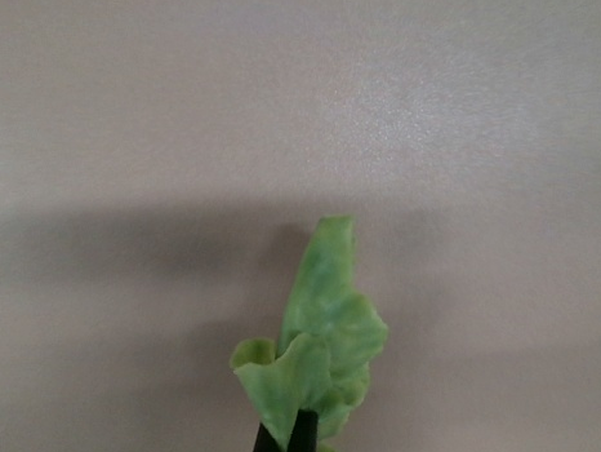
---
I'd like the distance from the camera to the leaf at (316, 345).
6.2 in
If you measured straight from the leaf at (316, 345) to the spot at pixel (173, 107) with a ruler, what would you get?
3.8 in
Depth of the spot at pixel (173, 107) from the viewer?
7.1 in
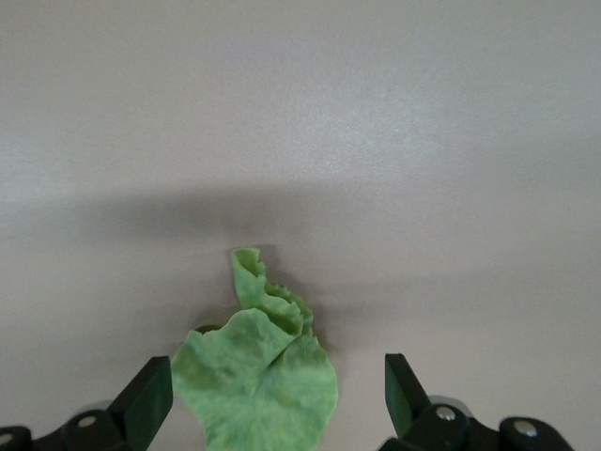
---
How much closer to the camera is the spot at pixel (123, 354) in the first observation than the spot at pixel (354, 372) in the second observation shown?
1.8 in
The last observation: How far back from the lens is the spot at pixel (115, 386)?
9.2 in
